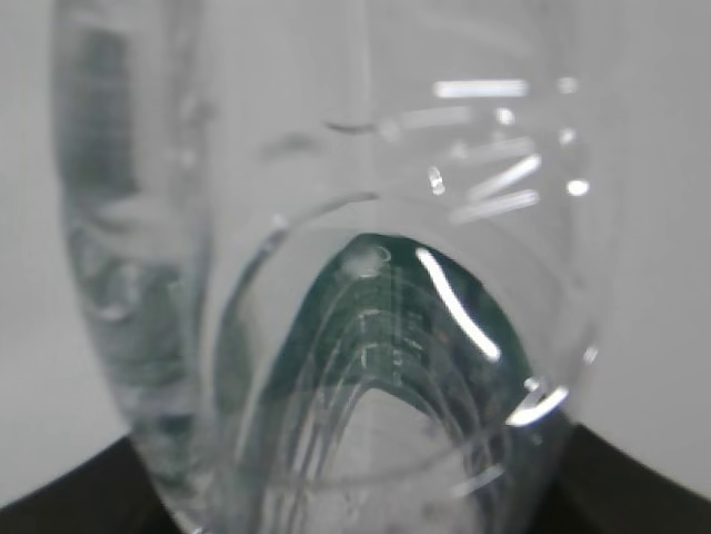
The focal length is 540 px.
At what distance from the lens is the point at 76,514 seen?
2.41 inches

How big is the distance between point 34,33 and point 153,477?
8.37 inches

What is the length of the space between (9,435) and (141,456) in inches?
7.54

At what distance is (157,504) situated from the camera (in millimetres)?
64

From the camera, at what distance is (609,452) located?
76 millimetres

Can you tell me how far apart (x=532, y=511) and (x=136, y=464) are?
5.5 cm

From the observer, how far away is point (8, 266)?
215mm

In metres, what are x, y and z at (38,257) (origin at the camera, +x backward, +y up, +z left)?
(-0.230, -0.004, 0.134)

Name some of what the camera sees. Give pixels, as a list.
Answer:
- bottle (357, 279)

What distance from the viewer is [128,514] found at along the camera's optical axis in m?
0.061

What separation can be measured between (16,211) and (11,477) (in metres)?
0.110

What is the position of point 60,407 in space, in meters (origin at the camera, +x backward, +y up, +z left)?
(-0.254, -0.074, 0.137)

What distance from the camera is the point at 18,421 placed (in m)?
0.228

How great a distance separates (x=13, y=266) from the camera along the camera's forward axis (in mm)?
218

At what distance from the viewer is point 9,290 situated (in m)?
0.218

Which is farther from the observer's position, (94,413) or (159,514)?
(94,413)
